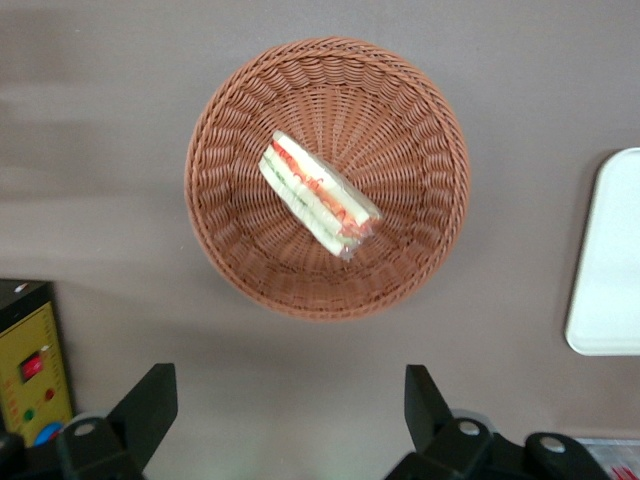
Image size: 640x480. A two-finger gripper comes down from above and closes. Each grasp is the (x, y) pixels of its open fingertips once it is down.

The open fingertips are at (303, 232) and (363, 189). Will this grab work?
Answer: Yes

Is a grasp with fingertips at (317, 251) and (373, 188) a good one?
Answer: Yes

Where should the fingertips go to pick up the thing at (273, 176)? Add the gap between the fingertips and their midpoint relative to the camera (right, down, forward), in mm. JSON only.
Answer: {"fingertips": [[313, 250], [349, 169]], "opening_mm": 84, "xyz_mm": [8, -32, 362]}

